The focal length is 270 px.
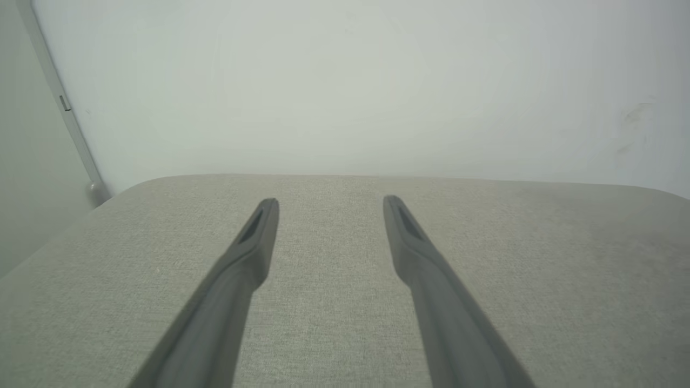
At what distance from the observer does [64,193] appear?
62.3cm

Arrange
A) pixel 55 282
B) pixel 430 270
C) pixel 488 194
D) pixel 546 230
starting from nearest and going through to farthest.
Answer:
pixel 430 270
pixel 55 282
pixel 546 230
pixel 488 194

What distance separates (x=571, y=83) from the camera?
0.595 metres

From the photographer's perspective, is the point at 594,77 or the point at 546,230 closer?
the point at 546,230

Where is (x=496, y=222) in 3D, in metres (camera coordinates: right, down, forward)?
(0.207, 0.039, 0.363)

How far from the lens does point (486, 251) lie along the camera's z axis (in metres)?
0.311

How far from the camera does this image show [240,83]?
0.593 m

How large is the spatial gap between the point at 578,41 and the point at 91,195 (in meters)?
1.273

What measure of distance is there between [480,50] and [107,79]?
854 mm

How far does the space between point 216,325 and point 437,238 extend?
308 mm

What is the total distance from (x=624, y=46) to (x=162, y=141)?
1.134 m

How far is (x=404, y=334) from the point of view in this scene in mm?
226

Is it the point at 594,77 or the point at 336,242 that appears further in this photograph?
the point at 594,77

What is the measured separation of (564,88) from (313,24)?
0.597 m

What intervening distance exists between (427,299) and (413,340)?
185 mm

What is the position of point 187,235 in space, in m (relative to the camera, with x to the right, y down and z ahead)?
(-0.197, 0.052, 0.329)

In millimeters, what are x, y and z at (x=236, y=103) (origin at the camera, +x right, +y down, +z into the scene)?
(-256, -215, 616)

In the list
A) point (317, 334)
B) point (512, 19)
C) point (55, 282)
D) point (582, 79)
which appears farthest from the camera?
point (582, 79)

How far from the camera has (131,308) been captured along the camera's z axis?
239mm

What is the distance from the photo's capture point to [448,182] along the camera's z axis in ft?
1.582

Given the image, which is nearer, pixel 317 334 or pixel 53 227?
pixel 317 334

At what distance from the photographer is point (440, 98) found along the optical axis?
0.611 meters

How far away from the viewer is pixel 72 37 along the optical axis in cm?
53.4
